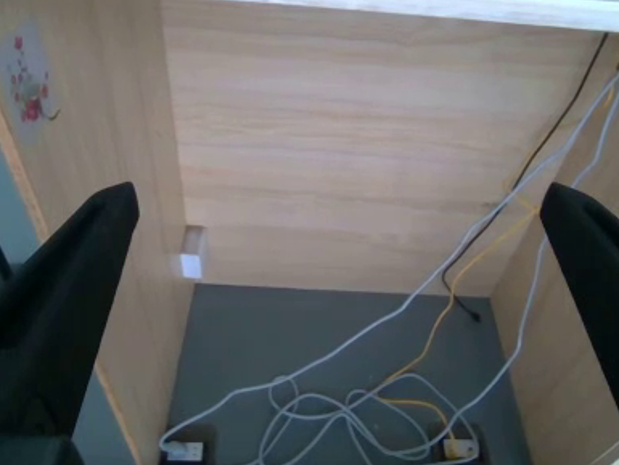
Question: Along the viewing direction, how far away is the surface at (135, 121), in meters? Just the number.
Answer: 0.740

Question: how far is the surface at (135, 121) from the surface at (61, 13) in real life
[meters] Just the number.
Answer: 0.266

Question: Guess how far the surface at (230, 428) is from the lens. [meters] Just the number.
Answer: 1.133

Question: Which has the lower depth value, the surface at (303, 329) or the surface at (61, 13)?
Answer: surface at (61, 13)

Question: Using depth, how far is the surface at (367, 438) from the surface at (230, 428), in meters? Just the number.
Answer: 0.284

Question: how far between the surface at (282, 343) and the surface at (439, 401)
[meters] Just the number.
Answer: 0.370

